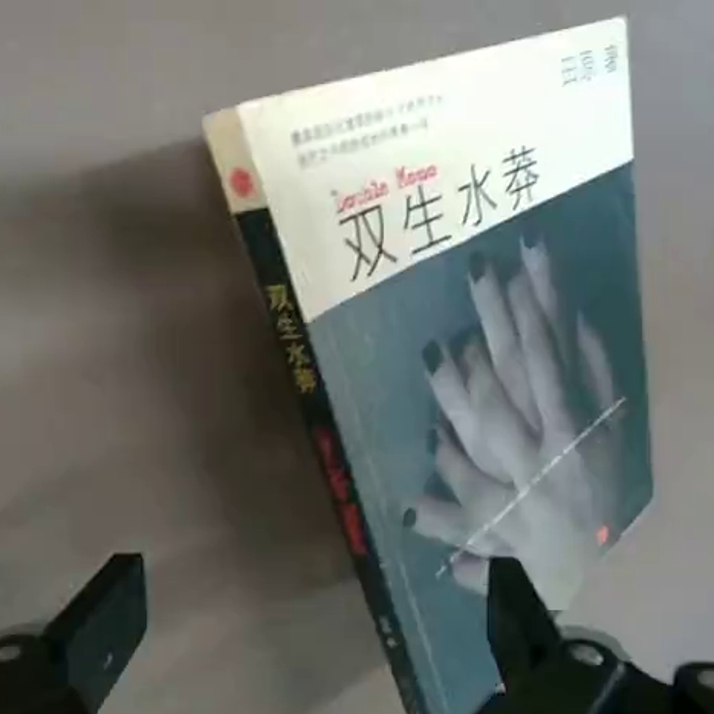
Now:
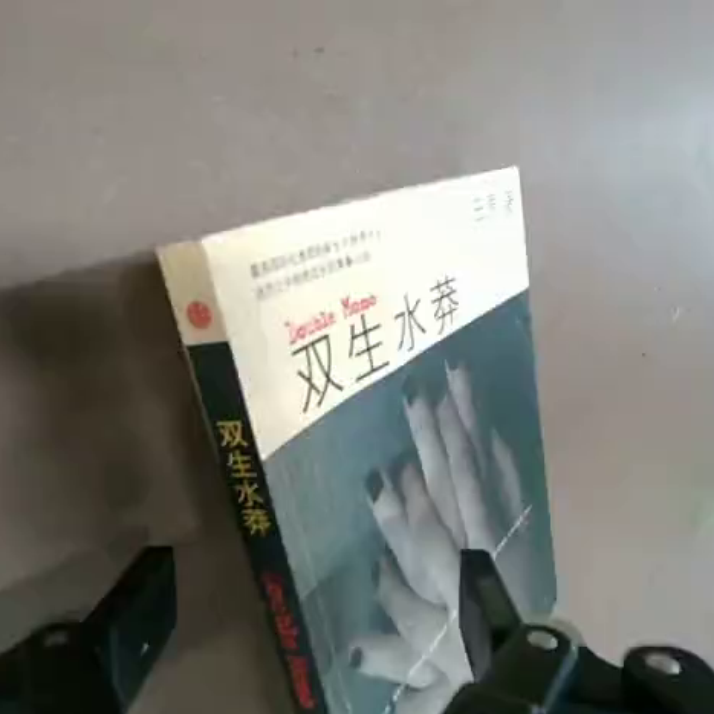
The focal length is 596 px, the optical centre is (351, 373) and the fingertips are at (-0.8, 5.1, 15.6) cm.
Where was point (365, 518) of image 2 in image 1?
[421, 389]
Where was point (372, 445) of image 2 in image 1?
[430, 318]
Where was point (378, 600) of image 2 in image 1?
[435, 467]
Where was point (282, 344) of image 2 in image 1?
[327, 213]
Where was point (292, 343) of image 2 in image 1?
[340, 212]
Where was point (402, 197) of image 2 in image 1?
[472, 59]
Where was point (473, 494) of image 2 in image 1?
[549, 376]
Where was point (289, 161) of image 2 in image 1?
[357, 29]
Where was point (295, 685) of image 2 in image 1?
[348, 532]
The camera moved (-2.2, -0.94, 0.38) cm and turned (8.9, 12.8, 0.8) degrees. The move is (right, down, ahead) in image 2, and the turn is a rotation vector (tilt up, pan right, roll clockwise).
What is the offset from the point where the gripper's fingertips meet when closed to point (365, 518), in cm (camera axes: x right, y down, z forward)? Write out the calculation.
In image 1: (421, 389)
Lens distortion: small
Corrected for the turn = (421, 389) rotated by (-8.9, -12.8, -0.8) degrees = (288, 483)
Shift in x = 288 - 365 = -77 px
Pixels from centre = 288 - 351 = -63 px
Depth = (focal length · move right - pixels from centre · move ahead) / shift = (596 · (-2.2) - (-63) · 0.38) / (-77) = (-1311.2 - (-23.94)) / (-77) = -1287.26 / (-77) = 16.7 cm
Right of the camera = (x - centre x) · depth / focal length = (365 - 351) · 16.7 / 596 = 0.4 cm
Down from the camera = (y - centre y) · depth / focal length = (518 - 373) · 16.7 / 596 = 4.1 cm
Offset = (right, down, depth) - fingertips = (0.4, 4.1, 16.7) - (-0.8, 5.1, 15.6) = (1.2, -1.0, 1.1) cm
Between the fingers? maybe
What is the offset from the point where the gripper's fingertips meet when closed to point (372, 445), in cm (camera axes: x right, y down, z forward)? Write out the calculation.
In image 1: (430, 318)
Lens distortion: small
Corrected for the turn = (430, 318) rotated by (-8.9, -12.8, -0.8) degrees = (296, 411)
Shift in x = 296 - 372 = -76 px
Pixels from centre = 296 - 351 = -55 px
Depth = (focal length · move right - pixels from centre · move ahead) / shift = (596 · (-2.2) - (-55) · 0.38) / (-76) = (-1311.2 - (-20.9)) / (-76) = -1290.3 / (-76) = 17.0 cm
Right of the camera = (x - centre x) · depth / focal length = (372 - 351) · 17.0 / 596 = 0.6 cm
Down from the camera = (y - centre y) · depth / focal length = (445 - 373) · 17.0 / 596 = 2.1 cm
Offset = (right, down, depth) - fingertips = (0.6, 2.1, 17.0) - (-0.8, 5.1, 15.6) = (1.4, -3.0, 1.4) cm
Between the fingers? no
